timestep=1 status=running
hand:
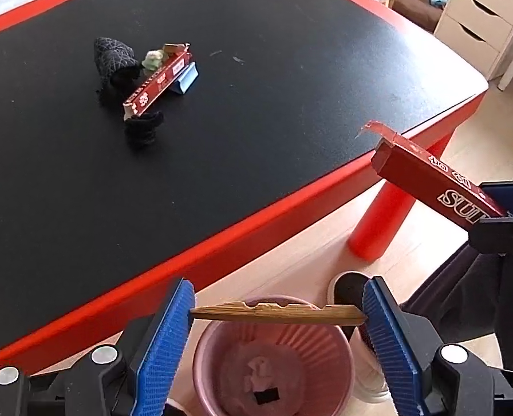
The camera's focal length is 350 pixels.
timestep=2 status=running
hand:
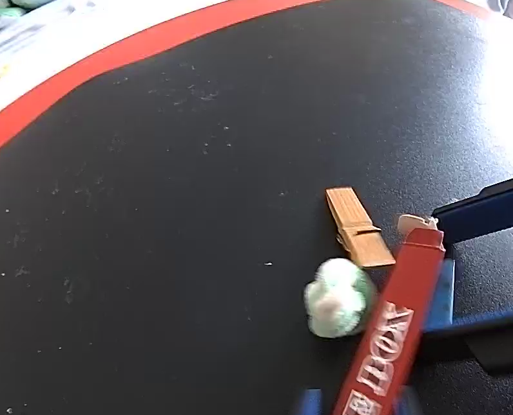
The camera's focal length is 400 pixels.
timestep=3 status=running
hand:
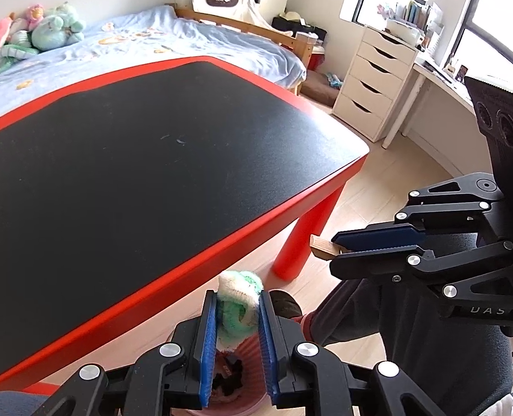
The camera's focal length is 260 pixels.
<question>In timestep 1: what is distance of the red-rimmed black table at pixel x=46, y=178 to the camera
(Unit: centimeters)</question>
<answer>Roughly 22.9 cm.</answer>
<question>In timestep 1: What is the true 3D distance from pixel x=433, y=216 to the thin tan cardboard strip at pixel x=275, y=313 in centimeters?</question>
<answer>About 85.8 cm apart.</answer>
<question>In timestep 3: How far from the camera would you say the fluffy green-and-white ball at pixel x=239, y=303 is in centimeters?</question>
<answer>10.7 cm, roughly.</answer>
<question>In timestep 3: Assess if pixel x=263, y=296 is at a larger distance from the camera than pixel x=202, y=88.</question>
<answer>No</answer>
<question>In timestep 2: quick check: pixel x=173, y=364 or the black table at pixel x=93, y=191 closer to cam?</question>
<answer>Pixel x=173, y=364.</answer>
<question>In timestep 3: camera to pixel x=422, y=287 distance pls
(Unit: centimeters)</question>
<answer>Roughly 10.9 cm from the viewpoint.</answer>
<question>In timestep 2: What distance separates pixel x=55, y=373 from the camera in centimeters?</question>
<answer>Approximately 13.9 cm.</answer>
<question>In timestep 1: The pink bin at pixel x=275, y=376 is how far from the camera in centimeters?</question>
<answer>It's 57.5 cm away.</answer>
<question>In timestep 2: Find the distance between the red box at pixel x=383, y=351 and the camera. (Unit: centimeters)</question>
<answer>I'd say 10.6 cm.</answer>
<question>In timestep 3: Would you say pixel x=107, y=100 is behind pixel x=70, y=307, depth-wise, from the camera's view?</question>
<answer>Yes</answer>
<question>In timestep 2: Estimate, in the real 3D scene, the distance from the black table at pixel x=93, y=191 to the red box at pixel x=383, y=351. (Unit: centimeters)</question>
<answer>roughly 17.1 cm</answer>
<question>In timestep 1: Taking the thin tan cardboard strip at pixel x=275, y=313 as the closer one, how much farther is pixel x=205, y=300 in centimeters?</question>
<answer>Pixel x=205, y=300 is farther by 55.4 cm.</answer>
